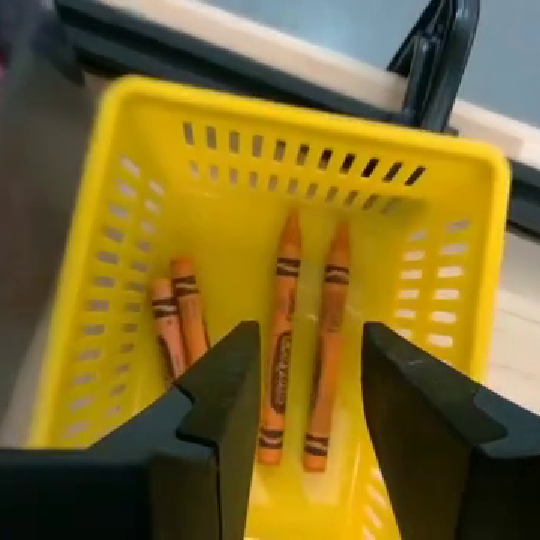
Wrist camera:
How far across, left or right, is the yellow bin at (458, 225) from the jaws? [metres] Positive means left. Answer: -0.046
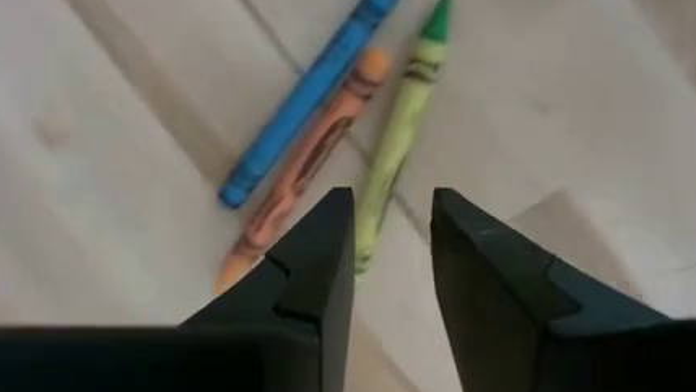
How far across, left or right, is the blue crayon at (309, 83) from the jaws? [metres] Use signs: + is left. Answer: +0.023
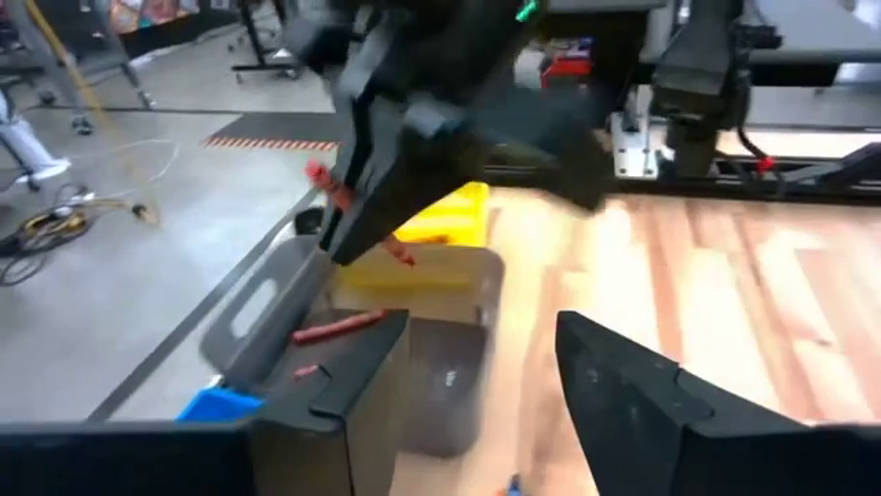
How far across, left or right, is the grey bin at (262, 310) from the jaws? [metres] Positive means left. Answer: +0.158
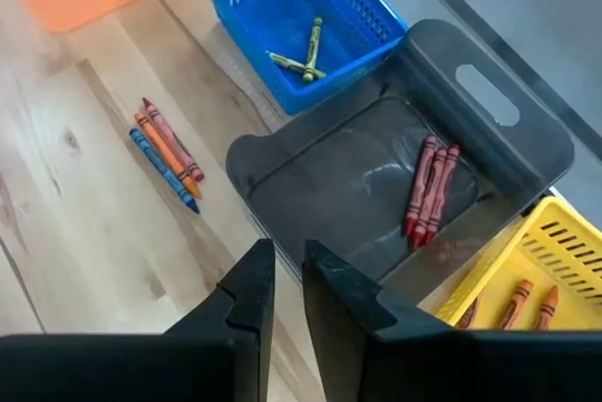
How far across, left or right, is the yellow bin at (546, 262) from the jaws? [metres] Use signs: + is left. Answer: -0.207
